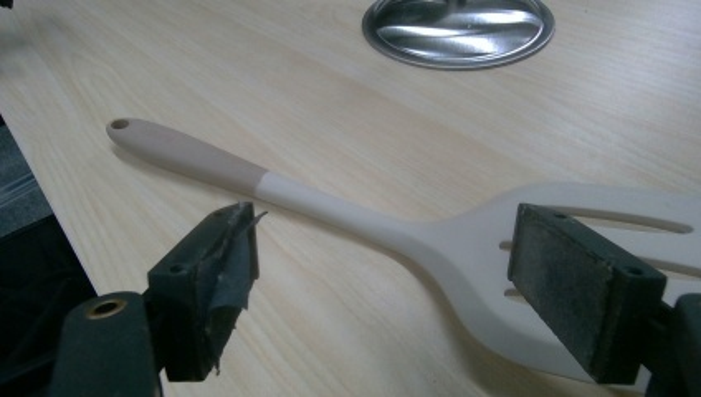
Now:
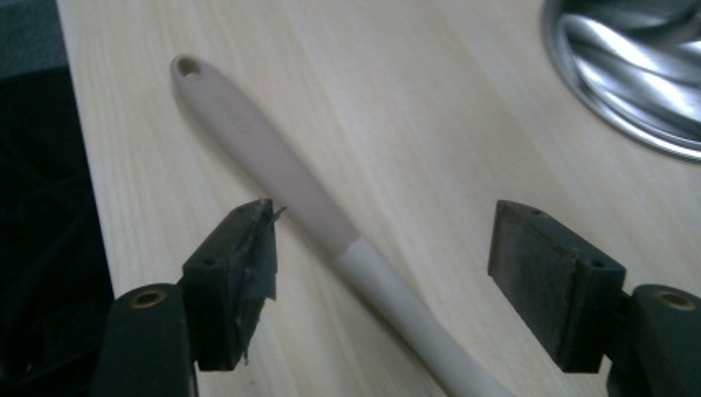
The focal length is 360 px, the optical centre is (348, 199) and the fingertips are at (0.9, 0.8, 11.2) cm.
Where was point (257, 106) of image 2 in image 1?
[177, 133]
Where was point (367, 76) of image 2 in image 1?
[254, 97]
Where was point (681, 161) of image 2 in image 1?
[483, 70]
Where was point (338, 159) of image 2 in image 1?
[246, 145]
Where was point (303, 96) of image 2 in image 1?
[210, 120]
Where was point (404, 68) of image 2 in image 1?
[279, 85]
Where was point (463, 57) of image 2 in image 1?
[318, 67]
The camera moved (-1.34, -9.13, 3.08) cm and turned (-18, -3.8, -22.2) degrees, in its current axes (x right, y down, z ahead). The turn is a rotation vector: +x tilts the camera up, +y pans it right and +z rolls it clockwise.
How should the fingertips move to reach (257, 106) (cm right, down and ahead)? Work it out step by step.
Same point in image 1: (177, 133)
Lens distortion: small
Without the rotation = (177, 133) rotated by (18, 3.8, 22.2) degrees = (247, -55)
Shift in y = -55 - 106 = -161 px
Pixels from centre = -55 - 199 = -254 px
Depth = (focal length * move down - pixels from centre * move ahead) / shift = (360 * (-9.13) - (-254) * 3.08) / (-161) = (-3286.8 - (-782.32)) / (-161) = -2504.48 / (-161) = 15.6 cm
Right of the camera = (x - centre x) * depth / focal length = (257 - 348) * 15.6 / 360 = -3.9 cm
Down from the camera = (y - centre y) * depth / focal length = (106 - 199) * 15.6 / 360 = -4.0 cm
Offset = (right, down, depth) - fingertips = (-3.9, -4.0, 15.6) - (0.9, 0.8, 11.2) = (-4.8, -4.8, 4.4) cm
Is that point where the fingertips would close? no
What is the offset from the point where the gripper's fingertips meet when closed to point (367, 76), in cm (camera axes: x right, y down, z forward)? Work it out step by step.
Same point in image 1: (254, 97)
Lens distortion: small
Without the rotation = (254, 97) rotated by (18, 3.8, 22.2) degrees = (341, -67)
Shift in y = -67 - 76 = -143 px
Pixels from centre = -67 - 199 = -266 px
Depth = (focal length * move down - pixels from centre * move ahead) / shift = (360 * (-9.13) - (-266) * 3.08) / (-143) = (-3286.8 - (-819.28)) / (-143) = -2467.52 / (-143) = 17.3 cm
Right of the camera = (x - centre x) * depth / focal length = (367 - 348) * 17.3 / 360 = 0.9 cm
Down from the camera = (y - centre y) * depth / focal length = (76 - 199) * 17.3 / 360 = -5.9 cm
Offset = (right, down, depth) - fingertips = (0.9, -5.9, 17.3) - (0.9, 0.8, 11.2) = (0.0, -6.7, 6.1) cm
Is that point where the fingertips would close? no
